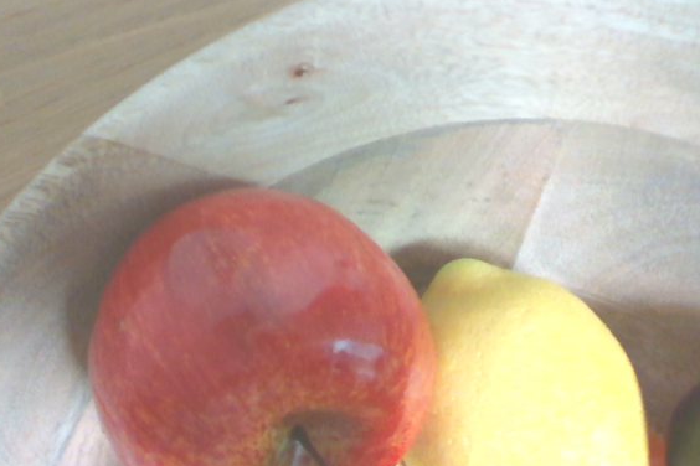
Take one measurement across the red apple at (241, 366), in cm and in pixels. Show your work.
True size ≈ 7.2 cm
Edges: (111, 439), (405, 276)
Size in the image = √((405 - 111)² + (439 - 276)²) = 336 px
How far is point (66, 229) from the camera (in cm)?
17.2
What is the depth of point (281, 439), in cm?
15.2
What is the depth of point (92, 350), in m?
0.17
